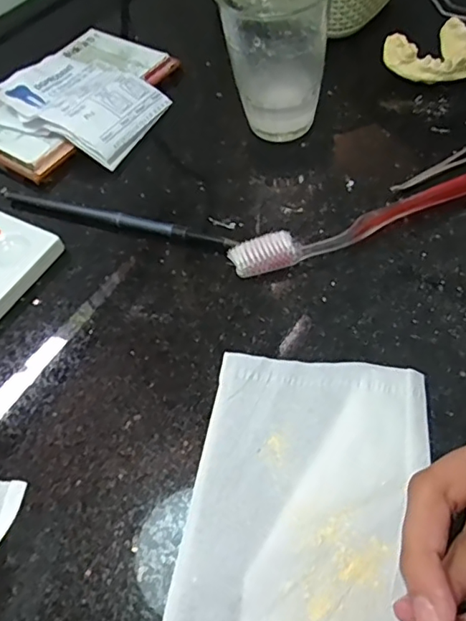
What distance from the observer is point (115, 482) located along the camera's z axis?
25.2 centimetres

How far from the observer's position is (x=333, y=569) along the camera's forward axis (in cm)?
21.8

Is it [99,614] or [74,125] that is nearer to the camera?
[99,614]

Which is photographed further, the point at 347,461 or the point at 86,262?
the point at 86,262

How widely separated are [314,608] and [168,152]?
0.948 ft

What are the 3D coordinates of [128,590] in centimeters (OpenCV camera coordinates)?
(-4.2, 11.4, 22.7)

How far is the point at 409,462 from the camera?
0.235 meters

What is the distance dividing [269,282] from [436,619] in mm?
188

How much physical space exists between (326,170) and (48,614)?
280 millimetres

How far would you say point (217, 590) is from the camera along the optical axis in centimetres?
21.9

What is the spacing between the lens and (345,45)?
0.412 meters

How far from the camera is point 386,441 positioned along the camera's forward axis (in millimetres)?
241

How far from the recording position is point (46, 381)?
11.24 inches

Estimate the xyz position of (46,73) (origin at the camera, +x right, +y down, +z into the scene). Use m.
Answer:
(-0.137, -0.175, 0.399)

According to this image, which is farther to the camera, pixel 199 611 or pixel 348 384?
pixel 348 384

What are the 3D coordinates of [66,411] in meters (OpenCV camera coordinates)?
(-0.082, 0.050, 0.275)

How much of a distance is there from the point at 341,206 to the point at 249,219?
0.058 m

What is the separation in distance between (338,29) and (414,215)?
192mm

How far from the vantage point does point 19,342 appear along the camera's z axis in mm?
301

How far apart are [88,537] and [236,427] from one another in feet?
0.256

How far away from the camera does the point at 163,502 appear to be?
0.801ft

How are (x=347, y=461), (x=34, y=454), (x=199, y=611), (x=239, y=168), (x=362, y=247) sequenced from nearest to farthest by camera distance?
(x=199, y=611) < (x=347, y=461) < (x=34, y=454) < (x=362, y=247) < (x=239, y=168)

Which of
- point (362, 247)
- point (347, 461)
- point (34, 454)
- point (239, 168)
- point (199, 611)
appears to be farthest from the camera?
point (239, 168)
